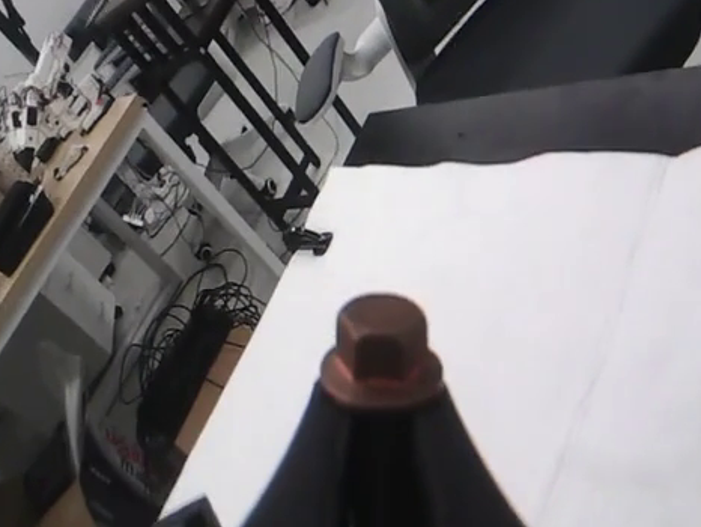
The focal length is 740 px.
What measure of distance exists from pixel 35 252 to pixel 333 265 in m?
0.65

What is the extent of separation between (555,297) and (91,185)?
0.88 m

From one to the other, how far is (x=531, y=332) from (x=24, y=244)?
0.89 m

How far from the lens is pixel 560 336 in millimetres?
429

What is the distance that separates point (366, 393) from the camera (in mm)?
99

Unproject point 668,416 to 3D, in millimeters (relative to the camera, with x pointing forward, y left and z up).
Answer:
(357, -154, -74)

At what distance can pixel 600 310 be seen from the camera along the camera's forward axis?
41.7cm

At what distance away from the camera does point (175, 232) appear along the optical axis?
1.73 metres

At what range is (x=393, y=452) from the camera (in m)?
0.10

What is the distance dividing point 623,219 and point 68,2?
225.5 centimetres

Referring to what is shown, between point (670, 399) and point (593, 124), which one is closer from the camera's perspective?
point (670, 399)

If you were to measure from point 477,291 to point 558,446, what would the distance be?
13.3 centimetres

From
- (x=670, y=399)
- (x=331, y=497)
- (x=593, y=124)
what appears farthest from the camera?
(x=593, y=124)

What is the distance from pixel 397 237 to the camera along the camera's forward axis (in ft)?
1.94

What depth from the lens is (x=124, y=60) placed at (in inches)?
57.66

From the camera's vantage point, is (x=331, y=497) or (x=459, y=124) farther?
(x=459, y=124)

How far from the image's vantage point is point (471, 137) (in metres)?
0.60

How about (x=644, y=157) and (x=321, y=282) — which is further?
(x=321, y=282)

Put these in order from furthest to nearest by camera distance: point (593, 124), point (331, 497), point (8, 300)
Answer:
point (8, 300)
point (593, 124)
point (331, 497)

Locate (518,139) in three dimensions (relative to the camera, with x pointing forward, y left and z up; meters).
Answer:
(0.556, -0.129, 0.095)

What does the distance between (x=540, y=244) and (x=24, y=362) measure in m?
1.28

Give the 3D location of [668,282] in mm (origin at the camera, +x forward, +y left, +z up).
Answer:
(396, -173, -10)

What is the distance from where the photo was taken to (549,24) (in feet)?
3.31
